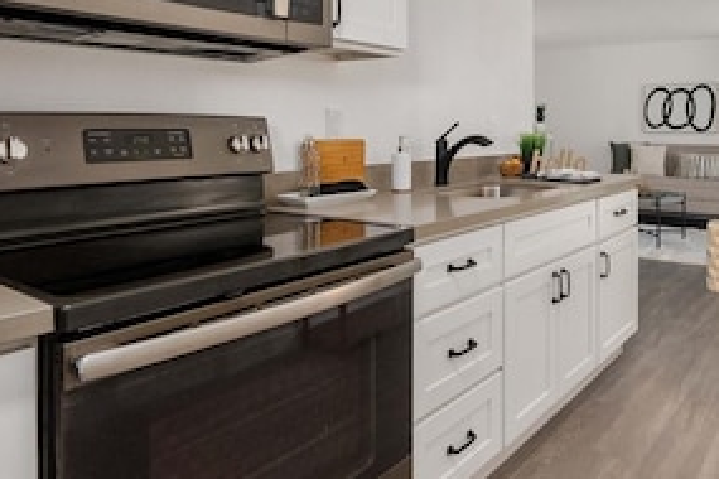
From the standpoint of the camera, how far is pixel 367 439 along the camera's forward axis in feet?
5.02

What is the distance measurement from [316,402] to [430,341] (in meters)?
0.44

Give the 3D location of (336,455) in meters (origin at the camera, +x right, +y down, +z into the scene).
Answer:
(-0.02, 0.45, 1.46)

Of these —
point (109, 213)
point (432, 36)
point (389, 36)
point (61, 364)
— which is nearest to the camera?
point (61, 364)

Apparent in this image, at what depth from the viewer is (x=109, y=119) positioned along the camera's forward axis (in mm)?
1678

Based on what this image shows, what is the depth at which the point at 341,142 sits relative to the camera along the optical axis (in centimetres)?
223

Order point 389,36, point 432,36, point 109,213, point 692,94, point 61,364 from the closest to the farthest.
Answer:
point 61,364 < point 109,213 < point 389,36 < point 432,36 < point 692,94

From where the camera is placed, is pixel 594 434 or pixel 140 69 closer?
pixel 140 69

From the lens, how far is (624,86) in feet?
26.0

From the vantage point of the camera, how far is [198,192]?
1835 millimetres

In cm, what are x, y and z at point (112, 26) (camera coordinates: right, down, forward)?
(-50, -46, 141)

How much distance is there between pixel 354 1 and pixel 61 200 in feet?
3.12

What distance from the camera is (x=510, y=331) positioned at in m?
2.08

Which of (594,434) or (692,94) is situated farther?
(692,94)

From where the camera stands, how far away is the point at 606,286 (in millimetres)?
2714

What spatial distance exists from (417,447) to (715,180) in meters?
6.49

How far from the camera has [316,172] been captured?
86.5 inches

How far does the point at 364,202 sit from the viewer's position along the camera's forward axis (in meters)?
2.11

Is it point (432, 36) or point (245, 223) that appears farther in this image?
point (432, 36)

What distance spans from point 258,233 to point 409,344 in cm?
46

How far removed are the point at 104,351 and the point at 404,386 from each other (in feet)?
2.54

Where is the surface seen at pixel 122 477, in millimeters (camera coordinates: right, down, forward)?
(-332, 346, 1113)

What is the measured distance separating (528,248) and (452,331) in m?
0.48
